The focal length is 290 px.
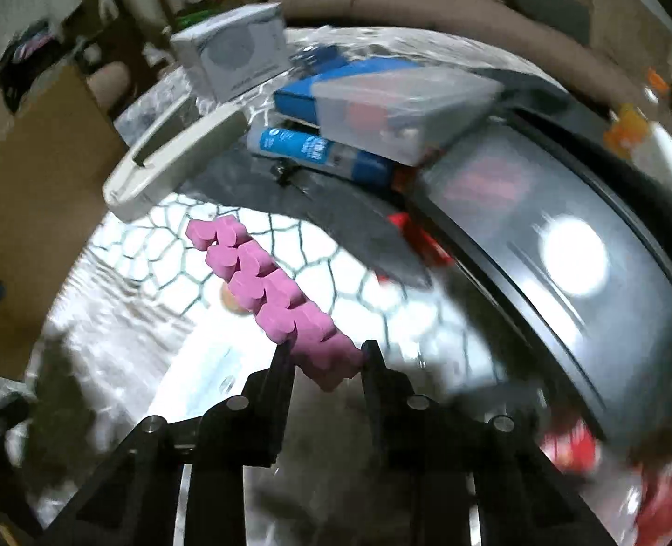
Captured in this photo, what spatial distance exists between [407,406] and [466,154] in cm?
13.7

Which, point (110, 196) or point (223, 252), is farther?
point (110, 196)

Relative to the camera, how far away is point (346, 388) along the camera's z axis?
0.148m

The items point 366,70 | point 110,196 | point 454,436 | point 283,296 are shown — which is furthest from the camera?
point 366,70

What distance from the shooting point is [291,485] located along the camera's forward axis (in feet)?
0.422

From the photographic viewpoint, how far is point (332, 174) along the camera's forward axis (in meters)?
0.215

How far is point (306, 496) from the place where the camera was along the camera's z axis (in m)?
0.125

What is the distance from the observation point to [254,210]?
0.210 metres

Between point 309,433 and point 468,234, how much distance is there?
13.5 cm

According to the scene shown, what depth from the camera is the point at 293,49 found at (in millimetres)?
331

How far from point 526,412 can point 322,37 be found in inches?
20.15

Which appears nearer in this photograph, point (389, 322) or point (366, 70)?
point (389, 322)

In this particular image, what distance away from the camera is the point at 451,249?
14.1cm

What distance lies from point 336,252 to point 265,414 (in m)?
0.130

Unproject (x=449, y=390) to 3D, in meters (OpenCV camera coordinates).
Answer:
(0.066, 0.067, 0.147)

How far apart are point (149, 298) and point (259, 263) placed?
0.403ft

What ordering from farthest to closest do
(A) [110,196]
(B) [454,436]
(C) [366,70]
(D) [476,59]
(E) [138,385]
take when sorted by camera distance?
1. (D) [476,59]
2. (C) [366,70]
3. (A) [110,196]
4. (E) [138,385]
5. (B) [454,436]

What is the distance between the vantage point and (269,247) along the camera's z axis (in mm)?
195

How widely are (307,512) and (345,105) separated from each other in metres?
0.244

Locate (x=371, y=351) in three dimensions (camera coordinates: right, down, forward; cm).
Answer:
(1.4, 3.1, 11.2)

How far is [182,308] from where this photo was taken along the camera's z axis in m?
0.181

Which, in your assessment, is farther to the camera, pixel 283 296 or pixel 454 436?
pixel 283 296

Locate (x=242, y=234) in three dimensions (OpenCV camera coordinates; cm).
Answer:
(-4.6, -1.9, 13.5)
